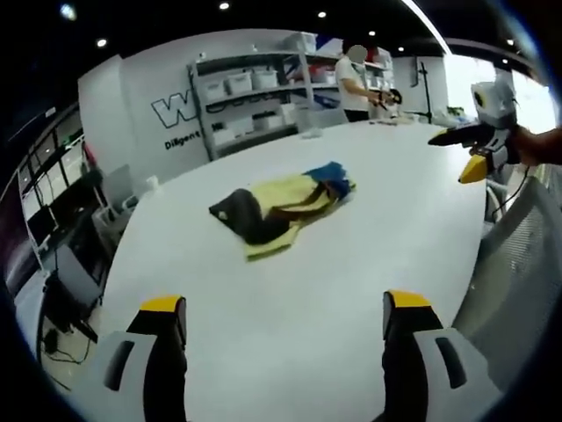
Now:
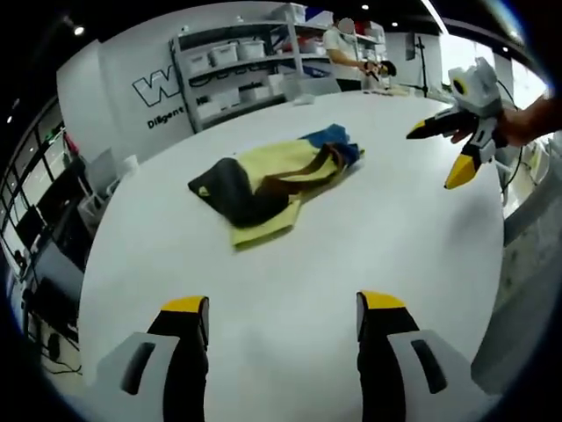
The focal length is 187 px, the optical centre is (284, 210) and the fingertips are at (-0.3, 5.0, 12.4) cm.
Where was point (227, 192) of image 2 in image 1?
[243, 218]
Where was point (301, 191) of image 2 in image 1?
[299, 218]
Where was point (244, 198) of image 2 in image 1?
[256, 222]
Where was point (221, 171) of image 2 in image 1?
[238, 200]
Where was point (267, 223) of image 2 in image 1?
[272, 242]
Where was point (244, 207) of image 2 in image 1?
[255, 230]
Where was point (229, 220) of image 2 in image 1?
[243, 238]
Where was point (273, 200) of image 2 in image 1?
[277, 225]
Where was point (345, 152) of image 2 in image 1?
[337, 188]
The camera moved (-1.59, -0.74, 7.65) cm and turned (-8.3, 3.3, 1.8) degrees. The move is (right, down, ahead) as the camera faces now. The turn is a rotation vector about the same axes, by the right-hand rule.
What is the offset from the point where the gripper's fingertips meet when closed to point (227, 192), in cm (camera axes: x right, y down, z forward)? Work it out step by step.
Same point in image 1: (243, 218)
Lens distortion: small
Corrected for the turn = (243, 218) rotated by (8.3, -3.3, -1.8) degrees = (231, 192)
Disparity in x = 231 - 227 = 4 px, too small to triangulate
Estimated depth ~ 26.5 cm
Right of the camera ~ -8.3 cm
Down from the camera ~ -2.6 cm
Offset = (right, down, depth) - fingertips = (-8.3, -2.6, 26.5) - (-0.3, 5.0, 12.4) = (-8.0, -7.6, 14.1) cm
Is that point where the fingertips would close? no
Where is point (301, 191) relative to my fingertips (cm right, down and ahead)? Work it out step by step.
Same point in image 1: (299, 218)
Lens distortion: small
Corrected for the turn = (299, 218) rotated by (8.3, -3.3, -1.8) degrees = (288, 191)
Disparity in x = 288 - 301 = -13 px
Pixels from centre = 288 - 284 = 4 px
Depth = (focal length * move right - pixels from centre * move ahead) / disparity = (187 * (-1.59) - 4 * 7.65) / (-13) = (-297.33 - 30.6) / (-13) = -327.93 / (-13) = 25.2 cm
Right of the camera = (x - centre x) * depth / focal length = (301 - 284) * 25.2 / 187 = 2.3 cm
Down from the camera = (y - centre y) * depth / focal length = (191 - 210) * 25.2 / 187 = -2.6 cm
Offset = (right, down, depth) - fingertips = (2.3, -2.6, 25.2) - (-0.3, 5.0, 12.4) = (2.6, -7.6, 12.8) cm
Is that point where the fingertips would close? no
